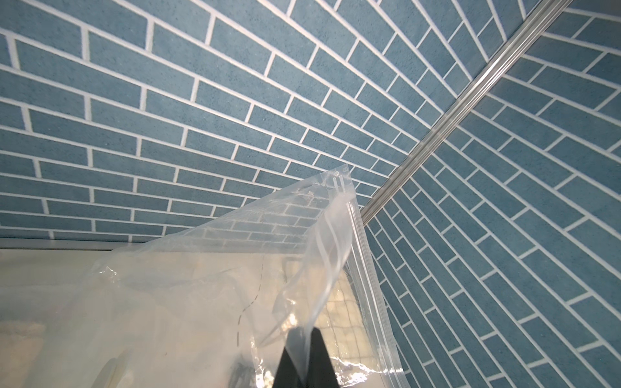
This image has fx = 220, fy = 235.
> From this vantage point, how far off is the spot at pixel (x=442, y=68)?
460 millimeters
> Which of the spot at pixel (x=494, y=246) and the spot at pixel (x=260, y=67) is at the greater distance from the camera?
The spot at pixel (x=494, y=246)
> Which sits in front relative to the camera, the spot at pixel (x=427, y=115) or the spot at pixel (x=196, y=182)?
The spot at pixel (x=196, y=182)
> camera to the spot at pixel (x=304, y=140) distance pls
469 millimeters
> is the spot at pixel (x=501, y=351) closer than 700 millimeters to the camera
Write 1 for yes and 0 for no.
1
